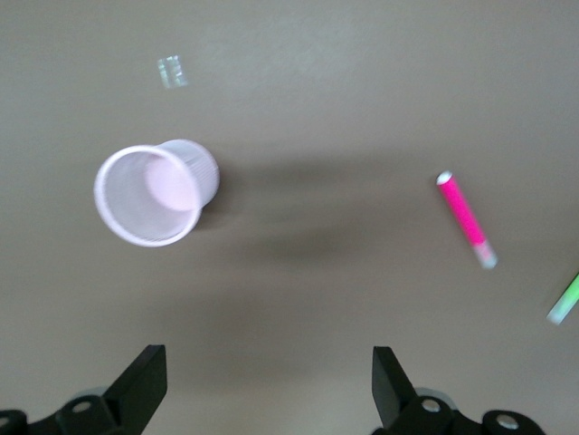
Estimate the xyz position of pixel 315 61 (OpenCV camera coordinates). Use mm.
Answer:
(23, -162, 354)

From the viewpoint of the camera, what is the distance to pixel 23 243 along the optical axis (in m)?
0.42

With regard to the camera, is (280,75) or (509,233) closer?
(280,75)

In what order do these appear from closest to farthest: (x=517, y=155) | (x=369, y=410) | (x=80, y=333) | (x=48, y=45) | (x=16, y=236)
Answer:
(x=48, y=45), (x=517, y=155), (x=16, y=236), (x=80, y=333), (x=369, y=410)

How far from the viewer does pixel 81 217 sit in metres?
0.41

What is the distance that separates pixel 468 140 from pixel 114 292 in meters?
0.46

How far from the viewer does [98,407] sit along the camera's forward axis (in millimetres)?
104

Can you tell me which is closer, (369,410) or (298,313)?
(298,313)

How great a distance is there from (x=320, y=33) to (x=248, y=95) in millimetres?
94

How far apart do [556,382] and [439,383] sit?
16.4cm

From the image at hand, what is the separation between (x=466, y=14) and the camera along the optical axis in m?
0.34

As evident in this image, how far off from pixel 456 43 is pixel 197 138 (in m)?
0.28

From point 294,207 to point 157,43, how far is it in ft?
0.72

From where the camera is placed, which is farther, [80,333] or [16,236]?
[80,333]

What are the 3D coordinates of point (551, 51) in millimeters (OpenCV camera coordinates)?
(261, -171, 351)

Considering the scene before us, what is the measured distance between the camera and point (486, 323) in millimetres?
455

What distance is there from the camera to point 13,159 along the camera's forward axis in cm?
38.5

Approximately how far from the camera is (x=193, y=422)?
1.661ft

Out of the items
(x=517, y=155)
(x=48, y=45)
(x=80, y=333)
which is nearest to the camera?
(x=48, y=45)

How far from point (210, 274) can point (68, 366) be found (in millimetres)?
249

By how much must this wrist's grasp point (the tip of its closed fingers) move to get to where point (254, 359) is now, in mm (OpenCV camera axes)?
(-40, 123, 306)

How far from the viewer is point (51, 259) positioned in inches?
16.68

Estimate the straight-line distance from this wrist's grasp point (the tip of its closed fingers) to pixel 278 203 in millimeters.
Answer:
251

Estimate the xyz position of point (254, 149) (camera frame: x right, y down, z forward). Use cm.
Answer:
(-4.1, -7.9, 38.2)

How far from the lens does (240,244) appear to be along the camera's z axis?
1.370 feet

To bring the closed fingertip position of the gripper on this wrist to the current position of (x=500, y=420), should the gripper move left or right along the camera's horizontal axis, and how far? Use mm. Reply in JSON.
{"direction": "right", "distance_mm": 67}

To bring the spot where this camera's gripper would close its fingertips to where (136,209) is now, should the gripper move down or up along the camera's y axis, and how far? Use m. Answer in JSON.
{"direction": "up", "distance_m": 0.074}
